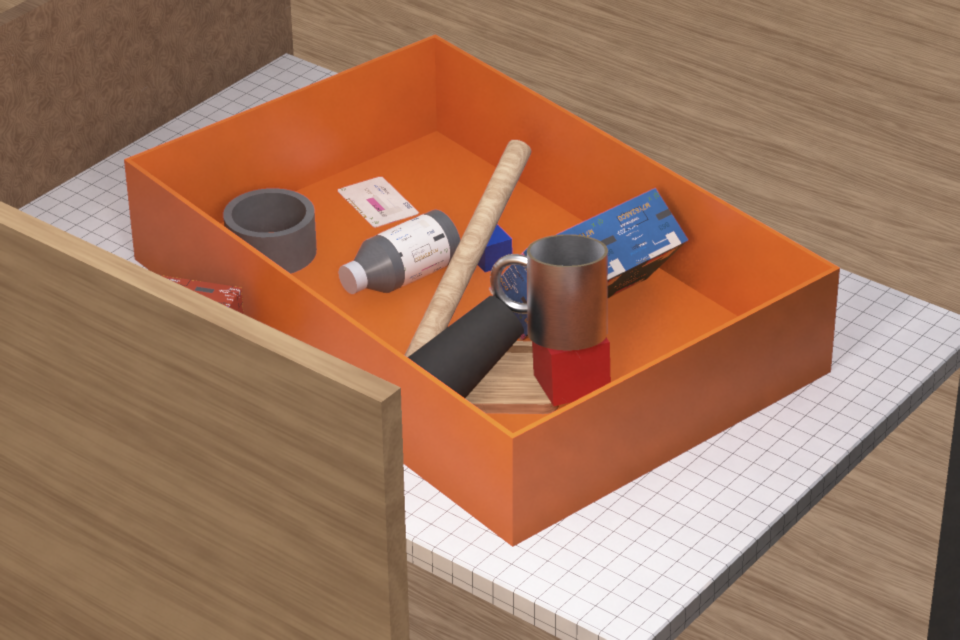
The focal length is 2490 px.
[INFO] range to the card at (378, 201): 2.64 m.
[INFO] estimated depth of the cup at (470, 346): 2.27 m.
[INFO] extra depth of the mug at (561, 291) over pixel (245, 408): 0.56 m.
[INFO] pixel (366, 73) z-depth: 2.65 m.
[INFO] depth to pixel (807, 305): 2.31 m.
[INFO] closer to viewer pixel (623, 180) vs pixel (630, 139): Pixel (623, 180).
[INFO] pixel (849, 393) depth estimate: 2.36 m.
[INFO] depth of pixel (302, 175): 2.66 m.
